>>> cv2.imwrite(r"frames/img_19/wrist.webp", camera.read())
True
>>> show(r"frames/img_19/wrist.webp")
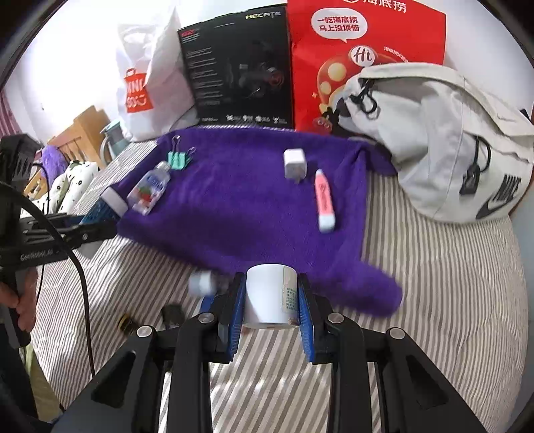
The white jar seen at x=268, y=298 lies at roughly 4 inches from the camera.
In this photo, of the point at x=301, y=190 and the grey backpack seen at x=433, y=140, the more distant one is the point at x=301, y=190.
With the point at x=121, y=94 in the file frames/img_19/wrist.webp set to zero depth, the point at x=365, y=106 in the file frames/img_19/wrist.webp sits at -5 inches.
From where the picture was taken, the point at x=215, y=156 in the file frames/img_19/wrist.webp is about 12 inches away.
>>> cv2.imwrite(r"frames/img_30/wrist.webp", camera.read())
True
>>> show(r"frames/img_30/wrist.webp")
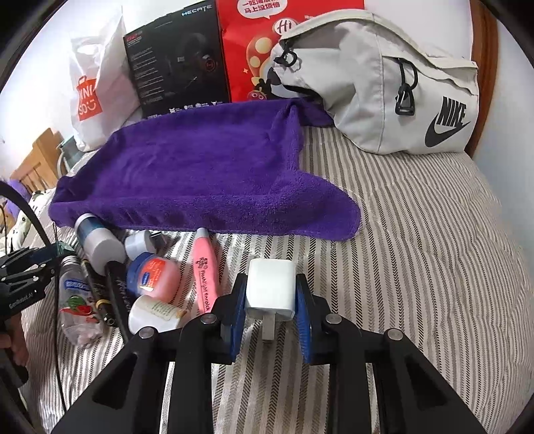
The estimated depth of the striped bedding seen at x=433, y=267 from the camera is 5 inches.
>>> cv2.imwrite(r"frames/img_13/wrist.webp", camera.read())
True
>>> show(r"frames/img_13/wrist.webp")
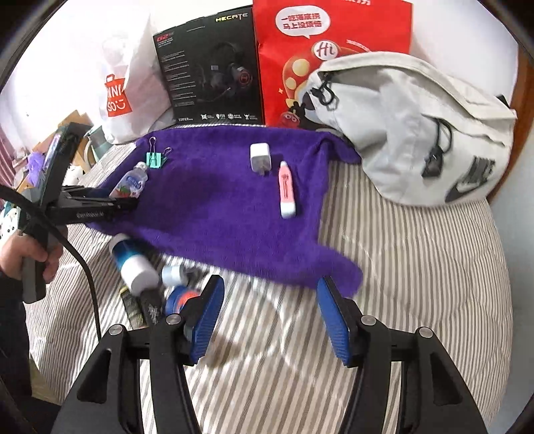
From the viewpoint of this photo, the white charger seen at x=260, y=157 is 10 inches away.
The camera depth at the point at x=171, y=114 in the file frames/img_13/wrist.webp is 15 inches.
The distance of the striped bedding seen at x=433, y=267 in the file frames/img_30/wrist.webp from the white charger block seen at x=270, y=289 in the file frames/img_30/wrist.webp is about 5 inches.
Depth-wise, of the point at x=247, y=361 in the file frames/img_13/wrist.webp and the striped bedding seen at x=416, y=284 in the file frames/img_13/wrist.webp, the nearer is the point at x=247, y=361 in the file frames/img_13/wrist.webp.
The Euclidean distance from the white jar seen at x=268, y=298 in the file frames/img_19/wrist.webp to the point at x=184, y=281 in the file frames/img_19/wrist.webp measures 5 inches.
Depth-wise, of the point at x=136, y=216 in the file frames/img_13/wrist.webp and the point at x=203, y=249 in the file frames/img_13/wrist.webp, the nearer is the point at x=203, y=249 in the file frames/img_13/wrist.webp.
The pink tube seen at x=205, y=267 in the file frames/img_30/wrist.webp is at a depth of 5 inches.
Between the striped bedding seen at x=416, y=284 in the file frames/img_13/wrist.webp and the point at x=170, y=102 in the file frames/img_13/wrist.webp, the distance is 21 inches.
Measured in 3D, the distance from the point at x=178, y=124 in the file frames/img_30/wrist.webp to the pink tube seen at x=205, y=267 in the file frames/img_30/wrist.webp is 10 inches.
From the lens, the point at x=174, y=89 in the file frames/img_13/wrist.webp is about 13 inches away.
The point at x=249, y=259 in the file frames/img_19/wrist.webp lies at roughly 8 inches from the camera.
